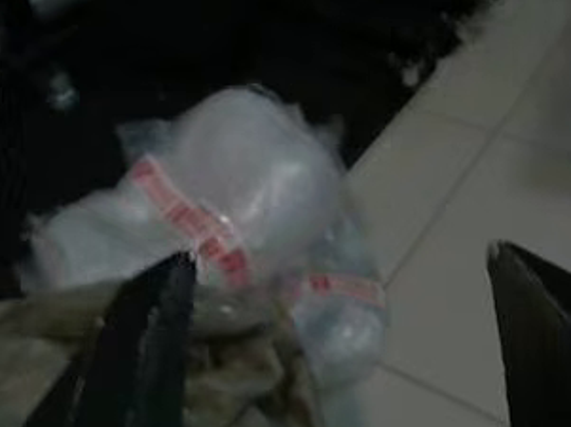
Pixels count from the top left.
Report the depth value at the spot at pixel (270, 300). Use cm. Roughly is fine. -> That's 72 cm.
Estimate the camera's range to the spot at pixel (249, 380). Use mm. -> The depth is 680 mm.
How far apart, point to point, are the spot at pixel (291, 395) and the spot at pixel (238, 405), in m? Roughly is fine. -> About 0.06 m.
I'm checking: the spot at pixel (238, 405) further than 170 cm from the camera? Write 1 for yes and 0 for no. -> 0
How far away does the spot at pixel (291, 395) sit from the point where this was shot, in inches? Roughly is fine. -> It's 28 in away.
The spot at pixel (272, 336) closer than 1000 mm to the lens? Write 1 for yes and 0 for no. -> 1
